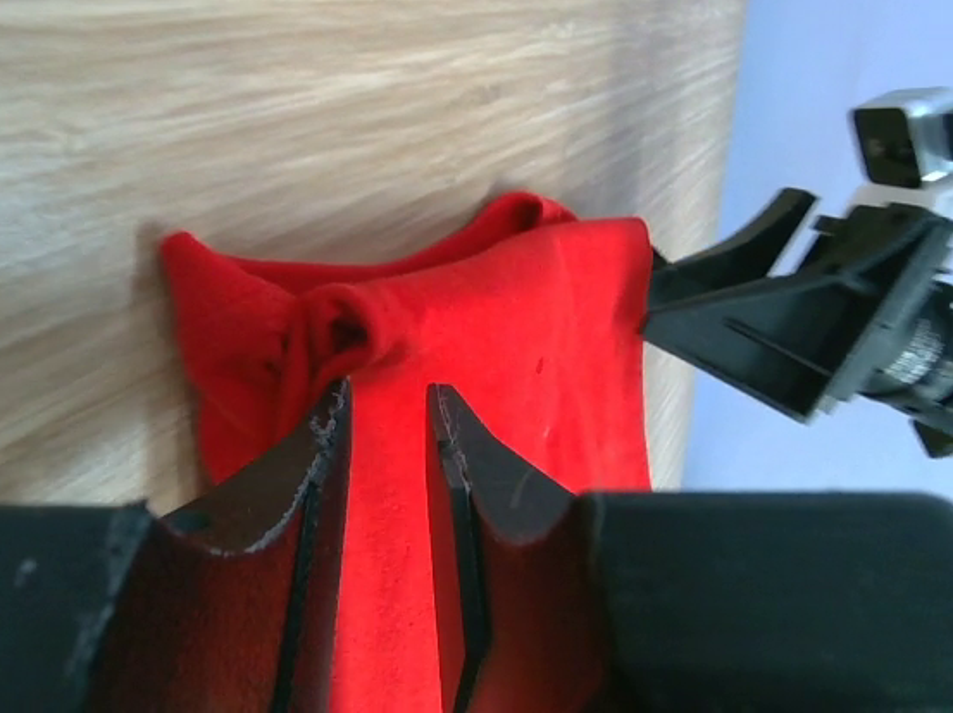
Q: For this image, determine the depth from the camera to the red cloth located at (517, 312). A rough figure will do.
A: 0.21 m
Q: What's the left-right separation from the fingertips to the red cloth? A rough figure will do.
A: 0.04 m to the right
